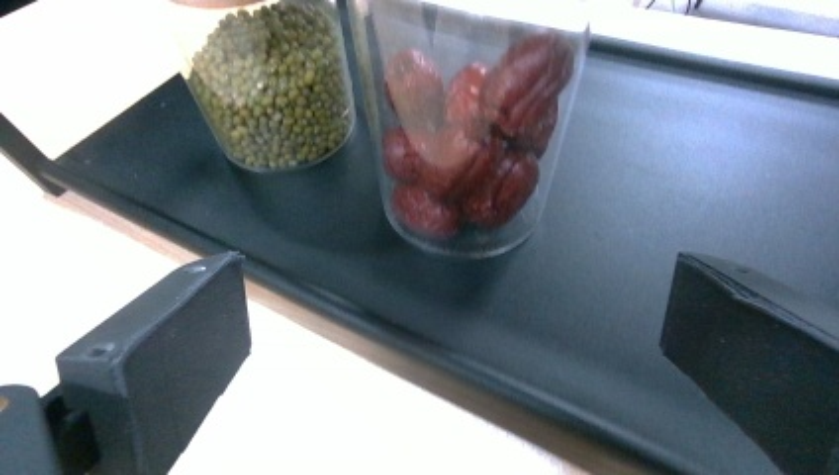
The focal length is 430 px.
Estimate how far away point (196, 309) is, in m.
0.071
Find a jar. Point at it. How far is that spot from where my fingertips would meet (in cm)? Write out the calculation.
Where the fingertips would meet: at (452, 270), depth ≈ 11.2 cm
Jar: at (266, 74), depth ≈ 15.7 cm
Forward = object depth - fingertip depth = 15.7 - 11.2 = 4.5 cm
Right of the fingertips ≈ -6.5 cm
Down from the fingertips ≈ -6.9 cm
Straight-line distance = sqrt(forward^2 + right^2 + down^2) = sqrt(4.5^2 + (-6.5)^2 + (-6.9)^2) = 10.5 cm
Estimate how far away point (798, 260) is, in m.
0.146
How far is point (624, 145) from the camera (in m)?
0.183
